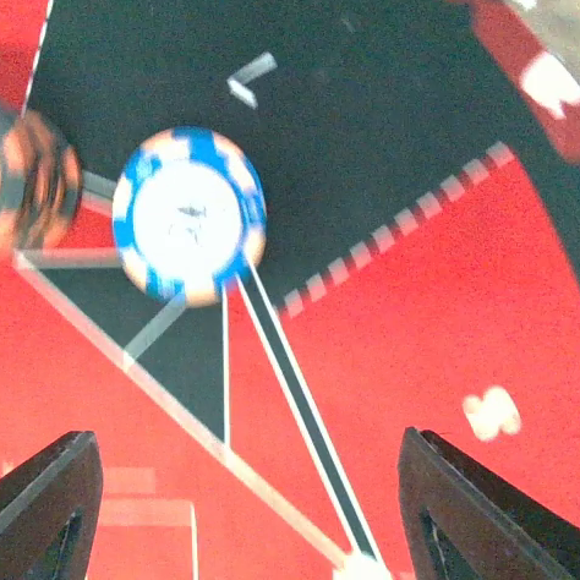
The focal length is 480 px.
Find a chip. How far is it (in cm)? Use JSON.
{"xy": [187, 200], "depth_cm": 12.3}
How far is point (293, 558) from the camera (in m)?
0.14
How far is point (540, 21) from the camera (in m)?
0.13
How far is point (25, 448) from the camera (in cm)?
14.2
